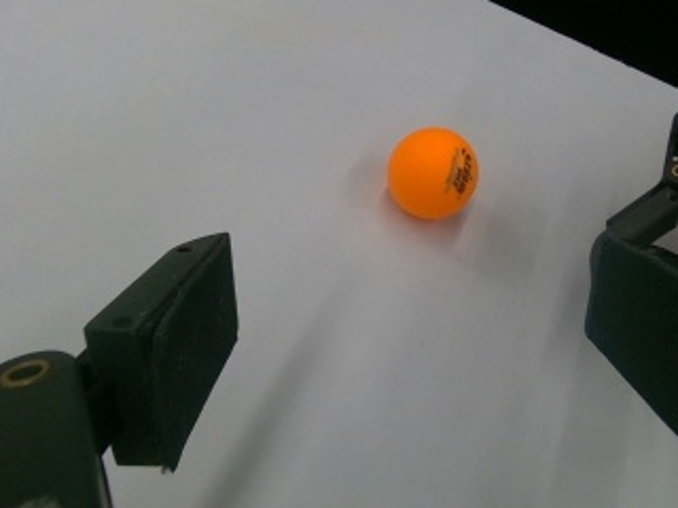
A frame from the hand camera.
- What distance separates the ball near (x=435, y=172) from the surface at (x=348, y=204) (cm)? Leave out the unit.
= 4.5
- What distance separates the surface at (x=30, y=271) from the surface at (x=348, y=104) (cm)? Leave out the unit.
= 16.2
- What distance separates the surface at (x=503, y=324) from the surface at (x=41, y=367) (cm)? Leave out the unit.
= 16.9
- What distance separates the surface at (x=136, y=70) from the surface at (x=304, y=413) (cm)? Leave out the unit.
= 18.3
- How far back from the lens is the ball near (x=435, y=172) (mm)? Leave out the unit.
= 185
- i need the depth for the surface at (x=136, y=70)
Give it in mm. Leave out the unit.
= 230
